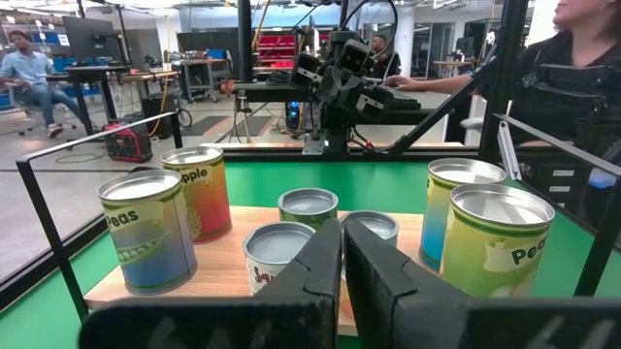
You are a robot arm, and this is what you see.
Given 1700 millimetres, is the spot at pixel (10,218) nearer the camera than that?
No.
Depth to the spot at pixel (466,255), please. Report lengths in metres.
0.221 metres.
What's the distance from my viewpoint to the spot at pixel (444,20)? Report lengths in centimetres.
380.6 centimetres.
